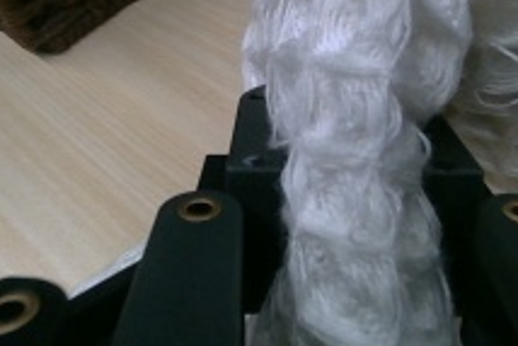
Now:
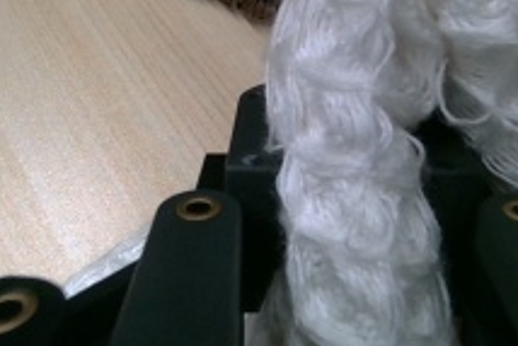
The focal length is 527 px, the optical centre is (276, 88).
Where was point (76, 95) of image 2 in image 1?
out of view
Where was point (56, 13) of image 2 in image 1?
out of view
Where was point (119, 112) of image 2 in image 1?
out of view
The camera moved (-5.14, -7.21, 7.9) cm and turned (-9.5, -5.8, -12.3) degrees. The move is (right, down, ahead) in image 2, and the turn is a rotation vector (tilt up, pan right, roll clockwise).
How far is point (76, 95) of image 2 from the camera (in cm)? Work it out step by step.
In image 1: out of view, so can't triangulate
Depth by eye ≈ 14.2 cm
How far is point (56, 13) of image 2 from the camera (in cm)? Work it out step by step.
In image 1: out of view, so can't triangulate
Depth by eye ≈ 15.6 cm
